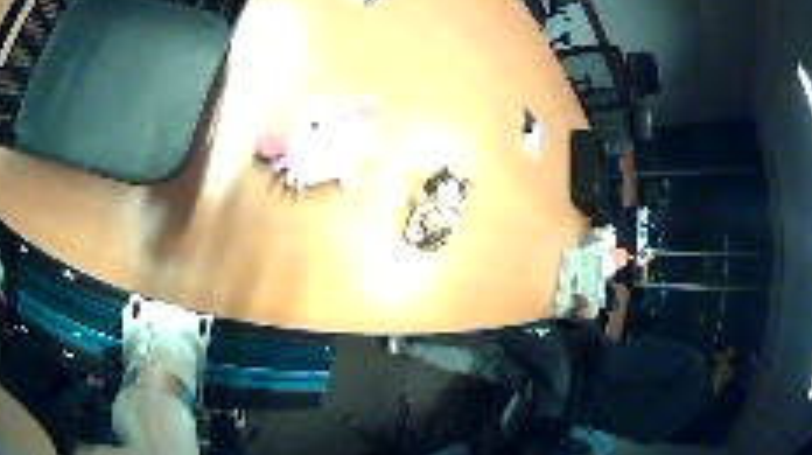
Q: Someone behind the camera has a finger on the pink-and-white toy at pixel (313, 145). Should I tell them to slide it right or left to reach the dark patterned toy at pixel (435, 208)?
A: Right.
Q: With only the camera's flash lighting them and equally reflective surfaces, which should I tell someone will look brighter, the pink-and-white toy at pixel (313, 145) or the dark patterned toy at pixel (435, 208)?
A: The pink-and-white toy.
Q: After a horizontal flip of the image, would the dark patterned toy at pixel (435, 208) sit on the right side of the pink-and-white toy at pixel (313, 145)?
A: No.
